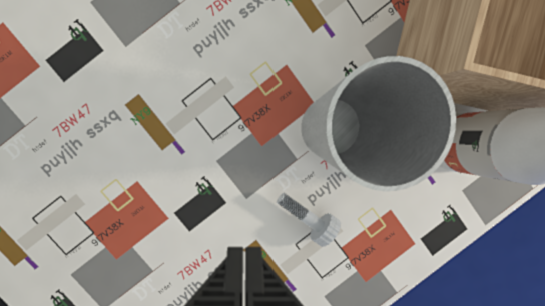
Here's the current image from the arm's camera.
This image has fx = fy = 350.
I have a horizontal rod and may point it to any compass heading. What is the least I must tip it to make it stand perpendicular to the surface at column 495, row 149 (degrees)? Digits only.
0
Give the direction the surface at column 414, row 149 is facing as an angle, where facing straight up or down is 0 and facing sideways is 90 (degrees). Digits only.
84
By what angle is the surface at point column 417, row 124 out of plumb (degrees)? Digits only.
6
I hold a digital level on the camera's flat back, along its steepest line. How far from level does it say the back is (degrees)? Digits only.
10
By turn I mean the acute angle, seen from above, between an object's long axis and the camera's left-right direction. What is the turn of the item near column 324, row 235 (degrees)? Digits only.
36
